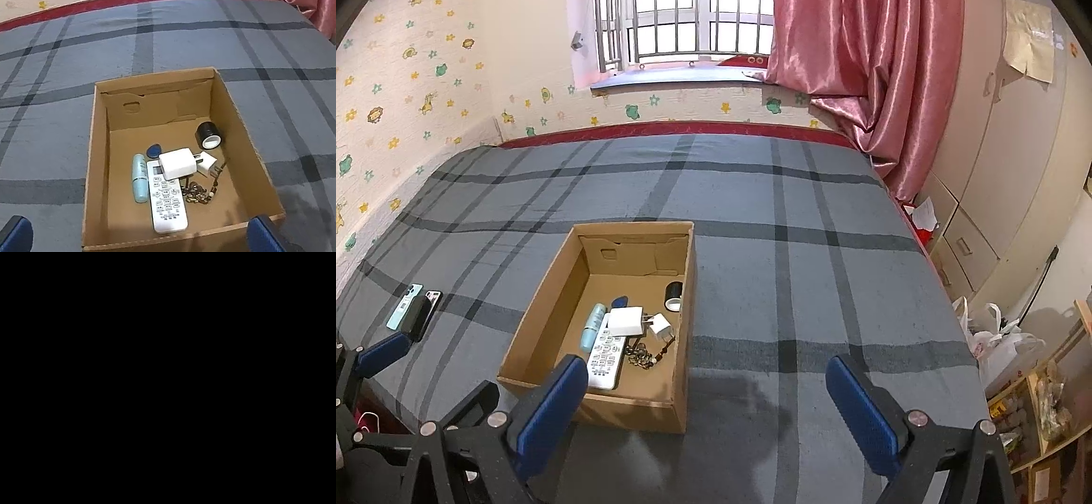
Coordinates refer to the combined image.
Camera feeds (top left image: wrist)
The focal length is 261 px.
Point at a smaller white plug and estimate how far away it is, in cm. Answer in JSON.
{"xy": [208, 165], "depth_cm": 40.4}
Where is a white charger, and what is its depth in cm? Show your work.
Location: (178, 163)
Edges: (161, 168), (195, 159)
Size in pixels = √((195 − 161)² + (168 − 159)²) = 35 px
True size ≈ 5.4 cm
Distance = focal length × true size / size in pixels = 261 × 5.4 / 35 = 40.3 cm
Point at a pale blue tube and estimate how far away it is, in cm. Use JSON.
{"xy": [140, 177], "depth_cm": 40.6}
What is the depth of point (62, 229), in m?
0.38
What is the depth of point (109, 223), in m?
0.39
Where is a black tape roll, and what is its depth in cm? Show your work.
Location: (209, 135)
Edges: (203, 122), (213, 149)
Size in pixels = √((213 − 203)² + (149 − 122)²) = 29 px
True size ≈ 5.0 cm
Distance = focal length × true size / size in pixels = 261 × 5.0 / 29 = 45.0 cm
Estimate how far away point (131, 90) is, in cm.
46.5
